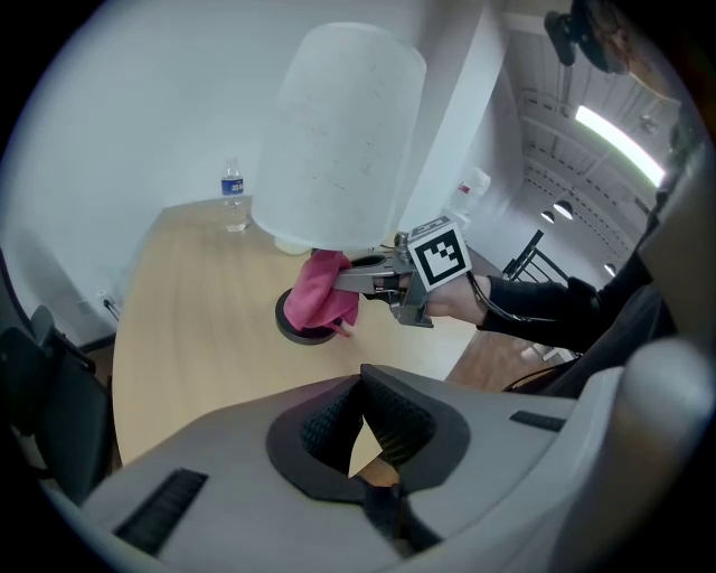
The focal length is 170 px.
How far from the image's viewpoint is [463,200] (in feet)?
4.500

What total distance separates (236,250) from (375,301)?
0.399m

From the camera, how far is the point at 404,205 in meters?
1.107

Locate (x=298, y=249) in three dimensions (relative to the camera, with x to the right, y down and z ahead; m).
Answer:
(-0.166, -0.094, 0.438)

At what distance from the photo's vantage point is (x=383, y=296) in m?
0.254

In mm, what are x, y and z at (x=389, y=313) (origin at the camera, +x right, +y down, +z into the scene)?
(72, 72, 389)

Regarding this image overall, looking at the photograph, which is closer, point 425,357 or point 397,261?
point 397,261

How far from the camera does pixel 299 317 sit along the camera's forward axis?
23.8 cm

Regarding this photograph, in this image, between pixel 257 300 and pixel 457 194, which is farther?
pixel 457 194

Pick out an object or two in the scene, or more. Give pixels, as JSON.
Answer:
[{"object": "shade", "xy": [342, 134]}]

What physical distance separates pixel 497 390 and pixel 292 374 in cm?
182.7

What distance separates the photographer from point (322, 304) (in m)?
0.248

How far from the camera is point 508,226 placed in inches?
130.41

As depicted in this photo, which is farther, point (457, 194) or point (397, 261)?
point (457, 194)

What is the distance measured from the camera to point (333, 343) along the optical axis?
29.8 cm

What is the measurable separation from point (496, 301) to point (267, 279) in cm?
43.7

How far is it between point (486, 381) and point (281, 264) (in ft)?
5.934

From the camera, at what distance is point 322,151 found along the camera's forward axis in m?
0.092
